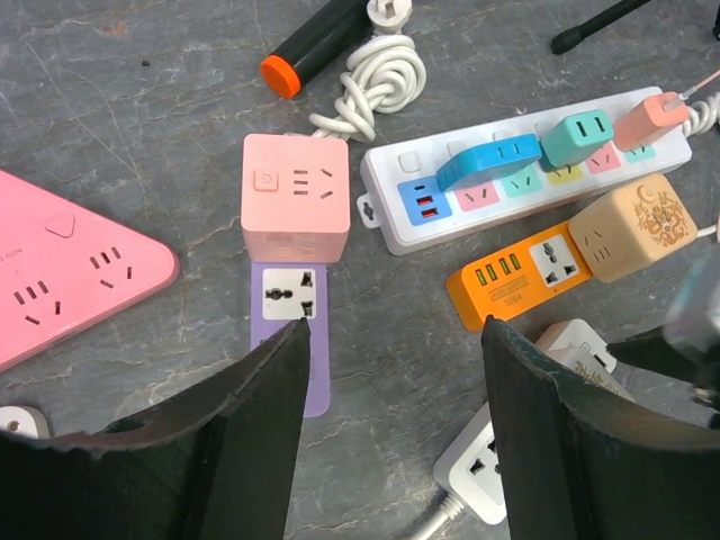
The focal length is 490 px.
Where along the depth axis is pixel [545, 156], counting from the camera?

Roughly 375 mm from the viewpoint.

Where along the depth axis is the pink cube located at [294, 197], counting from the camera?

Roughly 274 mm from the viewpoint.

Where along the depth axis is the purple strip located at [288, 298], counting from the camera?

Roughly 320 mm from the viewpoint.

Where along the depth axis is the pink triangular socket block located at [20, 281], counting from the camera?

Roughly 291 mm from the viewpoint.

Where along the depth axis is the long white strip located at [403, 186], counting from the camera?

Roughly 356 mm from the viewpoint.

